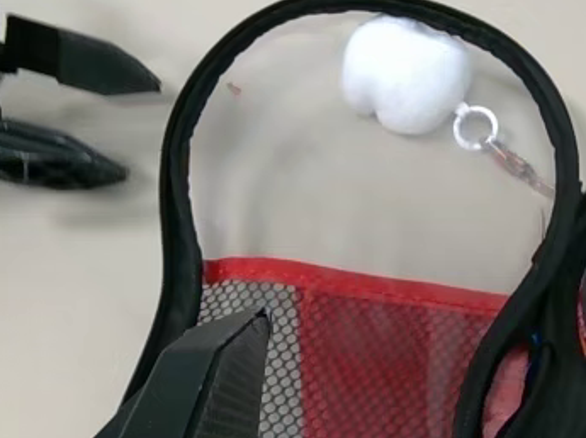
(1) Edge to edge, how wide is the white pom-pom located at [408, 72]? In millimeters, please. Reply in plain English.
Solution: To grasp the white pom-pom located at [408, 72], the gripper must open about 59 mm.
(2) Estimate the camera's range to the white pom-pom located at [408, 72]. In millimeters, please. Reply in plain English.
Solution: The photo places the white pom-pom located at [408, 72] at a depth of 306 mm.
